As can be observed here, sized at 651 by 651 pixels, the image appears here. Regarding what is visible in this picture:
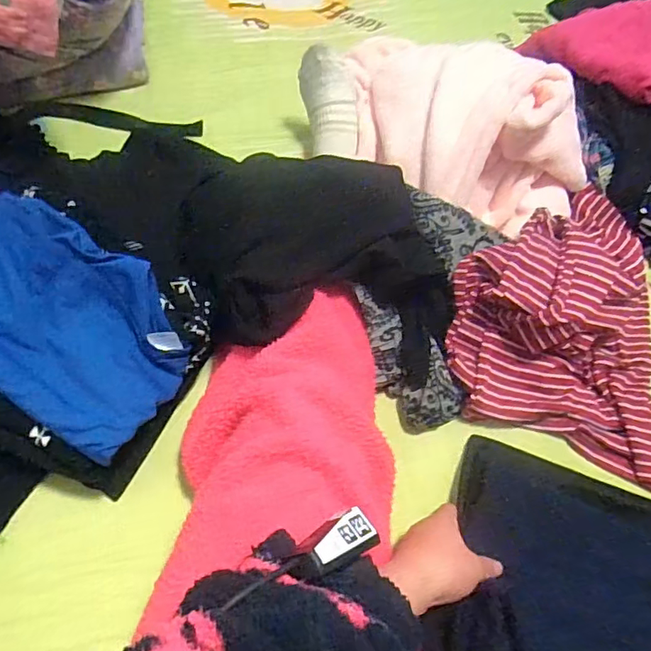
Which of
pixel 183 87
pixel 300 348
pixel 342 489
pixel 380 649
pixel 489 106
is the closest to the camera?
pixel 380 649

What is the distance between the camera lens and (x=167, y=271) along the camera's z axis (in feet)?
1.845

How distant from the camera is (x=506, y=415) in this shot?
553mm

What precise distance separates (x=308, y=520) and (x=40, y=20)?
531 millimetres

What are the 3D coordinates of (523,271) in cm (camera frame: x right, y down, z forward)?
(19.8, -5.3, 53.0)

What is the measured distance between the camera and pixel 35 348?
1.589ft

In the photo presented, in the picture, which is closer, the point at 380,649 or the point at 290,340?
the point at 380,649

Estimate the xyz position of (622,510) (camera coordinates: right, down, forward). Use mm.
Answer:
(287, 178, 513)

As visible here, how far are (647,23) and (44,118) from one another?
0.825 m

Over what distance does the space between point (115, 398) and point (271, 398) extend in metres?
0.154

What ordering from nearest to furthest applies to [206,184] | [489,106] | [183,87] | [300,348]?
[300,348] → [489,106] → [206,184] → [183,87]

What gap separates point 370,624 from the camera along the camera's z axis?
316 millimetres

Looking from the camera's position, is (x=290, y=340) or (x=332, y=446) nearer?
(x=332, y=446)

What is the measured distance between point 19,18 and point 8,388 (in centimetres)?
35.5

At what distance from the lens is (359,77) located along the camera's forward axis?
27.01 inches

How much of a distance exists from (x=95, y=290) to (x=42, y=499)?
20.6cm

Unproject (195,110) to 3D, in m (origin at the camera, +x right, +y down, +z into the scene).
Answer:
(-0.188, -0.311, 0.766)

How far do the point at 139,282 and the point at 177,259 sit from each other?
7.0cm

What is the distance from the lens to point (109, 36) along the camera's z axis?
2.316ft

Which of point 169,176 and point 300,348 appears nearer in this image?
point 300,348

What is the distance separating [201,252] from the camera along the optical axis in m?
0.571

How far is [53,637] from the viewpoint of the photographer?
454 millimetres

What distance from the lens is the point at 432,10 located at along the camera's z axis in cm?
89.6
